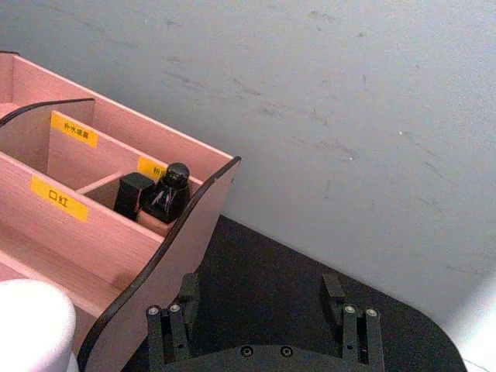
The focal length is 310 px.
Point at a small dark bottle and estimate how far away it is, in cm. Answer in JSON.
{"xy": [167, 201], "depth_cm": 21.8}
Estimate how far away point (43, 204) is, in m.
0.22
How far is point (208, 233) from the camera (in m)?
0.31
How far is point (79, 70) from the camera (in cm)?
45.0
